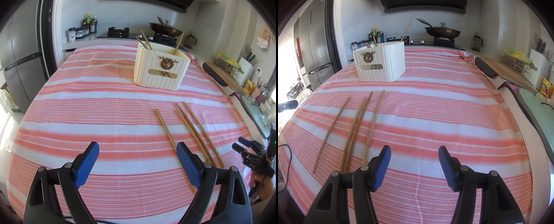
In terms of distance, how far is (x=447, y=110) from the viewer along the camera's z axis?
221 mm

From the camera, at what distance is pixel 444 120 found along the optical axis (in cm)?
20.2

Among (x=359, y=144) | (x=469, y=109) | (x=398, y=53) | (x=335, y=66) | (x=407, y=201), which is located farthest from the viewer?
(x=335, y=66)

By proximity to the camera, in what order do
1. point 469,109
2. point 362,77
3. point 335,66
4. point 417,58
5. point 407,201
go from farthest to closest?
point 335,66 → point 417,58 → point 362,77 → point 469,109 → point 407,201

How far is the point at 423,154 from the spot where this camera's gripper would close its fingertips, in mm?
33

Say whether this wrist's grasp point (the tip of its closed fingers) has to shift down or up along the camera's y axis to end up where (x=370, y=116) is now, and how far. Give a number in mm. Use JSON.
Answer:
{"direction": "up", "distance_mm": 41}

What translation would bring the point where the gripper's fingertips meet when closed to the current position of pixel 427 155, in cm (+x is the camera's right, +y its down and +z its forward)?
(1.8, 1.8, 2.4)

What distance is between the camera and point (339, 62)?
0.68 metres

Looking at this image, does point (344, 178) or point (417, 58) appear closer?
point (344, 178)

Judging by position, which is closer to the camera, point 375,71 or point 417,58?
point 375,71

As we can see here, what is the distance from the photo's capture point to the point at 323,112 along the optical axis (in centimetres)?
23.1

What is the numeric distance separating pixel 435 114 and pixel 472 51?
94.6 cm

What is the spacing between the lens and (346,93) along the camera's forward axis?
292mm

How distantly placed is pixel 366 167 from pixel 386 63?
28.7 cm

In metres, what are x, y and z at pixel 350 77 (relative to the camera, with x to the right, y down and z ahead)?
(-0.284, -0.187, 0.386)

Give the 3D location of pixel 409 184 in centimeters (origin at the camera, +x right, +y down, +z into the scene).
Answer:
(-0.6, 8.7, 12.2)

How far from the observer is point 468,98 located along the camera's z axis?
252 mm

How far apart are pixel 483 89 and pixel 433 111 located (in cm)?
20.3

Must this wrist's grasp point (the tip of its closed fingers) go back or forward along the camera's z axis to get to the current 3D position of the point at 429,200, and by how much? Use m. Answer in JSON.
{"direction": "back", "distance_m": 0.024}

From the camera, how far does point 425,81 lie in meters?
0.31

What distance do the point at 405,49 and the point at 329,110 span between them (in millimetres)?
606

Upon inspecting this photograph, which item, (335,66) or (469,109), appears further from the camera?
(335,66)

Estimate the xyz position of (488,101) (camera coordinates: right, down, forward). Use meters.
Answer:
(0.204, -0.050, 0.238)

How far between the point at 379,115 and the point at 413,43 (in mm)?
752

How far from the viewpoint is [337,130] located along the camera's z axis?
0.614ft

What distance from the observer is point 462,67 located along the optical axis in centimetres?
42.4

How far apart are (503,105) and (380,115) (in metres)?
0.33
